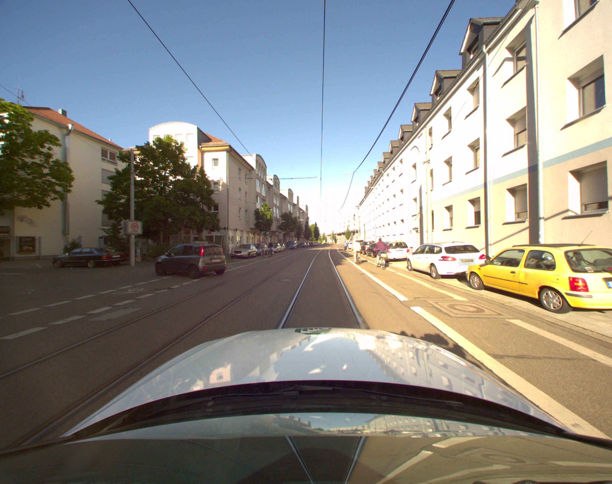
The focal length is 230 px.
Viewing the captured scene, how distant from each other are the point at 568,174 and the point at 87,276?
65.3 feet

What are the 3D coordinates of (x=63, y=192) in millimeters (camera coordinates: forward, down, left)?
(25319, -5194, 27253)

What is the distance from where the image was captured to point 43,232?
2363 cm

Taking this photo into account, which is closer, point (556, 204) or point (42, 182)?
point (556, 204)

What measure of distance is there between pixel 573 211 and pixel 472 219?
17.1 feet

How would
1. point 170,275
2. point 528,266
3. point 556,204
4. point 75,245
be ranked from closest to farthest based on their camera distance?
point 528,266, point 556,204, point 170,275, point 75,245

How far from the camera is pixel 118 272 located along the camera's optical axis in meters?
12.3

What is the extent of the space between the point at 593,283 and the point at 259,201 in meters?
37.4

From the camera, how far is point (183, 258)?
1014 cm

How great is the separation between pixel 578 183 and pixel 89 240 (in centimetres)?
4107

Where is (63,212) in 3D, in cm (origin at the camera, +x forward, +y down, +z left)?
(2527, -304, 2725)

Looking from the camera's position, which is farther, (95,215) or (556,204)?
(95,215)

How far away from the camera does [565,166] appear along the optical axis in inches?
304

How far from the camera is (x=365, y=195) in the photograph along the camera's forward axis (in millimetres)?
46884

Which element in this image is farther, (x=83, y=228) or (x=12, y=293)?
(x=83, y=228)

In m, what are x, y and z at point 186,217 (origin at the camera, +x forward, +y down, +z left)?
(19.27, -1.95, 10.44)

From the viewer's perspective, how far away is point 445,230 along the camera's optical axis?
15412 millimetres

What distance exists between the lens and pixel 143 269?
549 inches

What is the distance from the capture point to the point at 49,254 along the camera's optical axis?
79.1 ft

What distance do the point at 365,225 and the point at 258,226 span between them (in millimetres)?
24913

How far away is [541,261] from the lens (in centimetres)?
550

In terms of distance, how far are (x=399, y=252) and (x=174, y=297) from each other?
1418 cm

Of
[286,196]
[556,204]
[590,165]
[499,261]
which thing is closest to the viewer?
[499,261]
